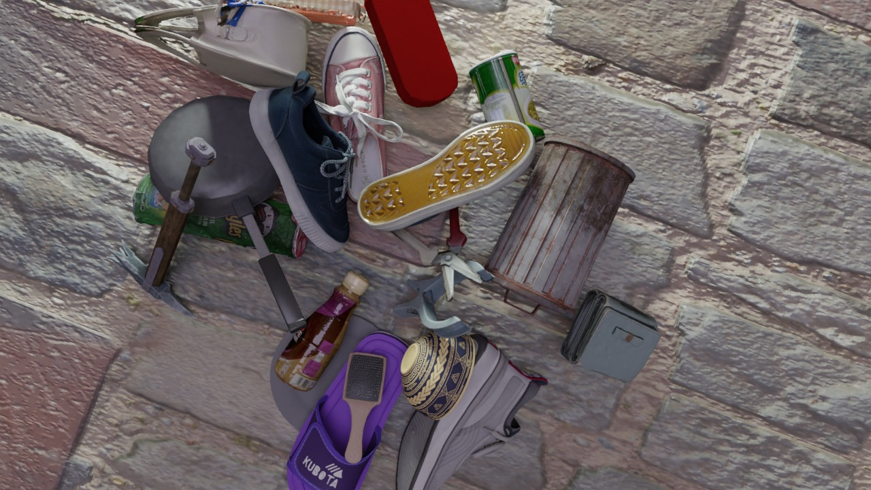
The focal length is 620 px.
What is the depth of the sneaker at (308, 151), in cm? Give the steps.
Edge pixels: (262, 89), (339, 250)
Real span parallel to the image plane ≈ 21.8 cm
Span in pixels = sqrt((339 - 262)^2 + (250 - 89)^2) = 178 px
Distance from the camera = focal length * real span / span in pixels = 620 * 21.8 / 178 = 75.9 cm
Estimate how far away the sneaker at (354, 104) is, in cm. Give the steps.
Edge pixels: (337, 31), (378, 180)
Real span parallel to the image plane ≈ 20.1 cm
Span in pixels = sqrt((378 - 337)^2 + (180 - 31)^2) = 155 px
Distance from the camera = focal length * real span / span in pixels = 620 * 20.1 / 155 = 80.4 cm
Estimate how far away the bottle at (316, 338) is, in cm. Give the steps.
Edge pixels: (360, 274), (287, 385)
Real span parallel to the image plane ≈ 17.4 cm
Span in pixels = sqrt((360 - 287)^2 + (385 - 274)^2) = 133 px
Distance from the camera = focal length * real span / span in pixels = 620 * 17.4 / 133 = 81.1 cm
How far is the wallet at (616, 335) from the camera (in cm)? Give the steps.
Edge pixels: (573, 320), (649, 357)
Real span parallel to the image plane ≈ 10.7 cm
Span in pixels = sqrt((649 - 573)^2 + (357 - 320)^2) = 85 px
Distance from the camera = focal length * real span / span in pixels = 620 * 10.7 / 85 = 78.0 cm
